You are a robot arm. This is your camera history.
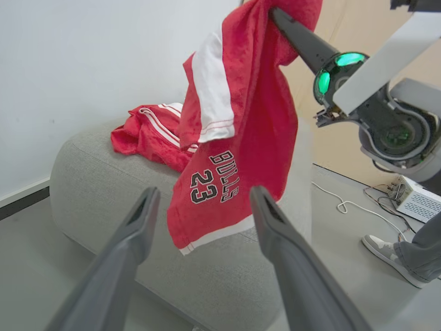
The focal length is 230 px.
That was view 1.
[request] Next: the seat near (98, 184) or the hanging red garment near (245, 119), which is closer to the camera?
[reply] The hanging red garment is nearer the lens.
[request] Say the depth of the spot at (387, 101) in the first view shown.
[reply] It's about 18.4 centimetres away.
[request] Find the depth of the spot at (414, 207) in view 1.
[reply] Around 132.8 centimetres.
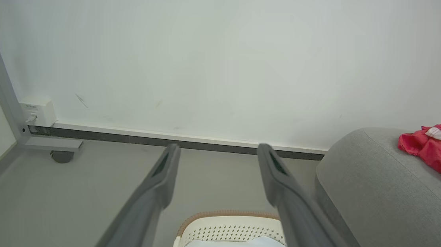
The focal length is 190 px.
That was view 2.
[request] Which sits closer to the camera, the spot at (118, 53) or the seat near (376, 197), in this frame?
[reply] The seat near (376, 197), by the look of it.
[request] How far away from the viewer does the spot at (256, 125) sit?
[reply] 82.0 centimetres from the camera.
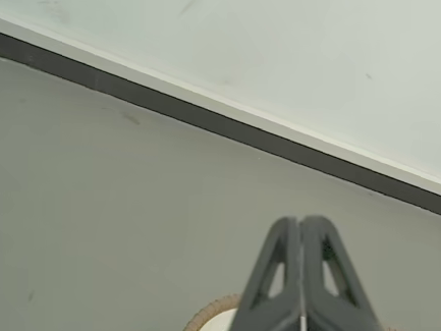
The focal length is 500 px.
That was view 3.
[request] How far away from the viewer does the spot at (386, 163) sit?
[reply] Maybe 81.7 centimetres.
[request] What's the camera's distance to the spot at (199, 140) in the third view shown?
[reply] I'd estimate 82.2 centimetres.
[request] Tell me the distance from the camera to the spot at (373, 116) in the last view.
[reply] Somewhere near 77.6 centimetres.
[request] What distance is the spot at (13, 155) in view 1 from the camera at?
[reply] 54.1 centimetres from the camera.
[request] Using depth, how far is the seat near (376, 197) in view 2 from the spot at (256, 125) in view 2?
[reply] 45.8 centimetres or so.
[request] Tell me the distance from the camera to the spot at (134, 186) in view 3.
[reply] Depth: 71.3 centimetres.
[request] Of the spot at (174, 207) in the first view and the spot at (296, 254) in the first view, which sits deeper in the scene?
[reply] The spot at (174, 207) in the first view.
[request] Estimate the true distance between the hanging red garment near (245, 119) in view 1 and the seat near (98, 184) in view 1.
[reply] I get 32.4 centimetres.
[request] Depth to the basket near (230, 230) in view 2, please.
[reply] It's roughly 47.7 centimetres from the lens.
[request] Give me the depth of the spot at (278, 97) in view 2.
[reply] Roughly 76.1 centimetres from the viewpoint.
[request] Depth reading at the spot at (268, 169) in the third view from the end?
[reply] 26.0 centimetres, roughly.
